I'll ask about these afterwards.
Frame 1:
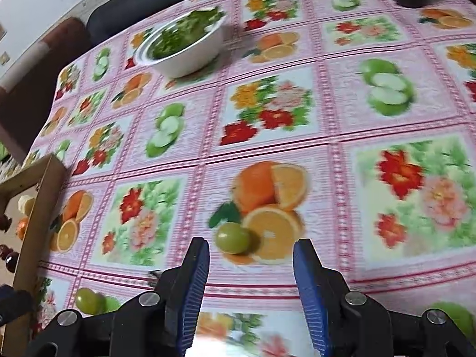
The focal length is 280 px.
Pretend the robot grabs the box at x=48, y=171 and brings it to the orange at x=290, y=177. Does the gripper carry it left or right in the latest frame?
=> right
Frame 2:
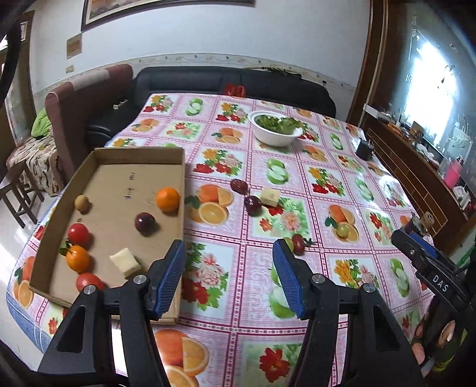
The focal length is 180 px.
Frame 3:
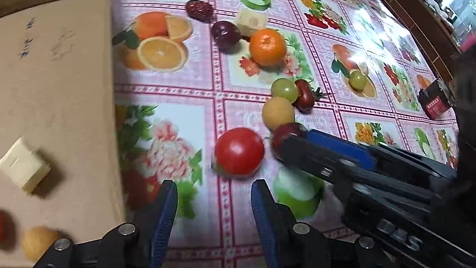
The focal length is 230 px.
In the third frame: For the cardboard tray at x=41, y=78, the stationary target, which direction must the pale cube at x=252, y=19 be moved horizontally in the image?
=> left
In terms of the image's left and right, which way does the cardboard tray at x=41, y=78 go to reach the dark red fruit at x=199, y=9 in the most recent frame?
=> right
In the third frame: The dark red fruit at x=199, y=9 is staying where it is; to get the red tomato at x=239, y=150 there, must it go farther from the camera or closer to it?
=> farther
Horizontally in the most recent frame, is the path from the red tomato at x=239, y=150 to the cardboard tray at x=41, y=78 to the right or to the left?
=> left
